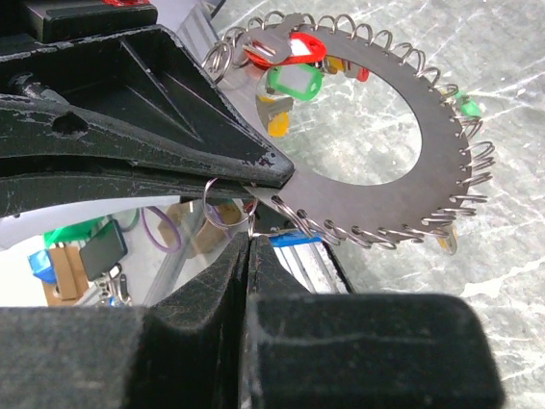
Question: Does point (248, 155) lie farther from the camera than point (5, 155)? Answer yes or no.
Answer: yes

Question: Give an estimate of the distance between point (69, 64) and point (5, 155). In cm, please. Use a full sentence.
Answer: The direct distance between point (69, 64) and point (5, 155) works out to 3.7 centimeters.

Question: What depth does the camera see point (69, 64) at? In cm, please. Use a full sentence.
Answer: The depth at point (69, 64) is 12.2 centimeters.

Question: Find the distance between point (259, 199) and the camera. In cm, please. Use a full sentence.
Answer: Relative to the camera, point (259, 199) sits at a depth of 15.0 centimeters.

